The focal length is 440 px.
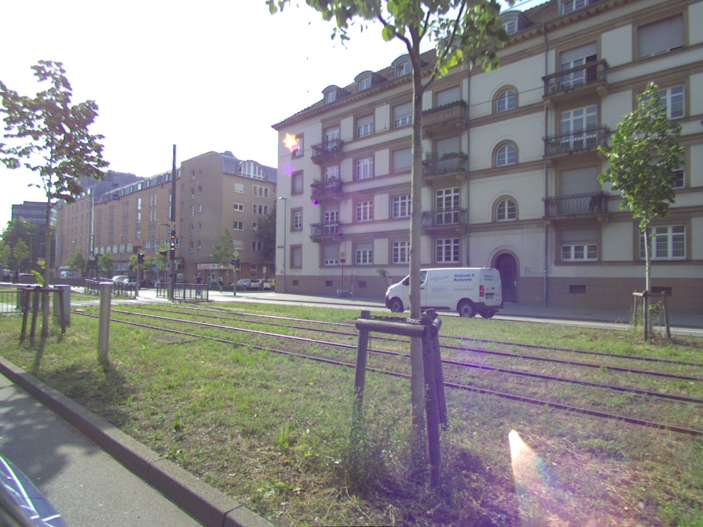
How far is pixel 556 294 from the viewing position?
909 inches

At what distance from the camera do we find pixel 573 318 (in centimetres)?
1827

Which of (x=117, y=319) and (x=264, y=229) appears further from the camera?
(x=264, y=229)

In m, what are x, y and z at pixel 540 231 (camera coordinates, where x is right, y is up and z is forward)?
(10.37, 1.70, 23.75)

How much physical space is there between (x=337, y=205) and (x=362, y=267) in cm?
563

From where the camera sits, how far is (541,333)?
456 inches

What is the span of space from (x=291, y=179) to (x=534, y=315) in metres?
25.5

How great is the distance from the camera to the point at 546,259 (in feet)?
76.8

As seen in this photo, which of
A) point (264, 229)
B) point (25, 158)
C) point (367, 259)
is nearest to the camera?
point (25, 158)

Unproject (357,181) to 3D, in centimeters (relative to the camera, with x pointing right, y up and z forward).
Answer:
(48, 624, 3410)

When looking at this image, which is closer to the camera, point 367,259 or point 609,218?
point 609,218

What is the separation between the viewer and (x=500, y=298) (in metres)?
15.2

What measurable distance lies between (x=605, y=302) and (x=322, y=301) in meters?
17.3

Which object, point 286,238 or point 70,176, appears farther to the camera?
point 286,238

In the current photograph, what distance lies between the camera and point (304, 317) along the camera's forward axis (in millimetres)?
16086

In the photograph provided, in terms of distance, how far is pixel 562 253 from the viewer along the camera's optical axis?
23175 millimetres

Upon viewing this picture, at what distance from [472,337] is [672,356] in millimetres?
4362

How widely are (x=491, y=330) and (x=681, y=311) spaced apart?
1241cm

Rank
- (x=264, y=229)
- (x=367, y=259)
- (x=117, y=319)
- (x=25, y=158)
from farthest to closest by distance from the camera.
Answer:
(x=264, y=229) > (x=367, y=259) > (x=117, y=319) > (x=25, y=158)

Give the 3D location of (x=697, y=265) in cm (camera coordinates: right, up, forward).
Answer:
(1524, -7, 1890)

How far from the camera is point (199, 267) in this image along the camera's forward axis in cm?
6656

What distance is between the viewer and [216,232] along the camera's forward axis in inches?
2493

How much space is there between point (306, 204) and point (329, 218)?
2861 mm
